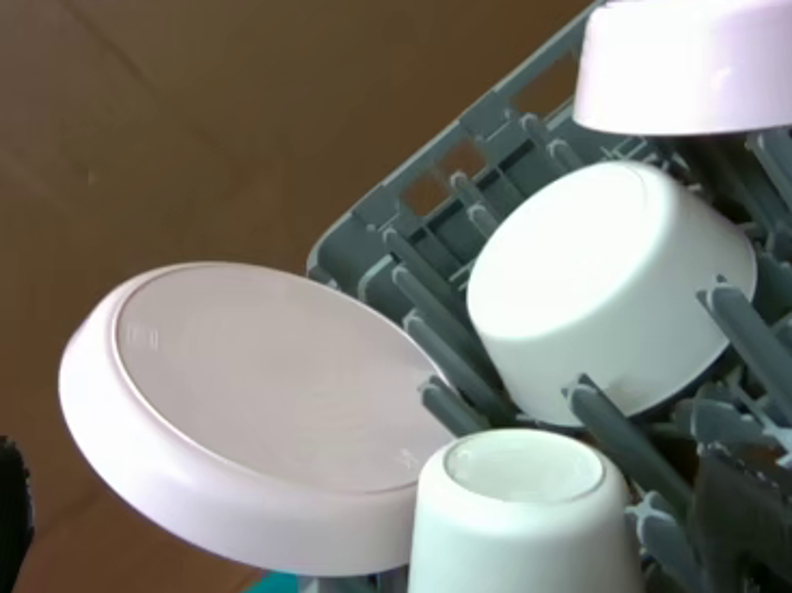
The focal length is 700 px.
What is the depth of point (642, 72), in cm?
27.0
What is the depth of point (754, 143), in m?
0.249
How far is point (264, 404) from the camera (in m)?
0.269
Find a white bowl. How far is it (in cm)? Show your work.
Pixel: (596, 264)
Edges: (509, 391), (700, 200)
Apparent size = √((700 − 509)² + (391 − 200)²) = 270 px
True size ≈ 10.4 cm
Depth = focal length × true size / apparent size = 700 × 10.4 / 270 = 27.0 cm
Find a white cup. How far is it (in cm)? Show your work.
Pixel: (525, 546)
Edges: (415, 520), (624, 520)
Apparent size = 624 − 415 = 209 px
True size ≈ 5.4 cm
Depth = focal length × true size / apparent size = 700 × 5.4 / 209 = 18.1 cm
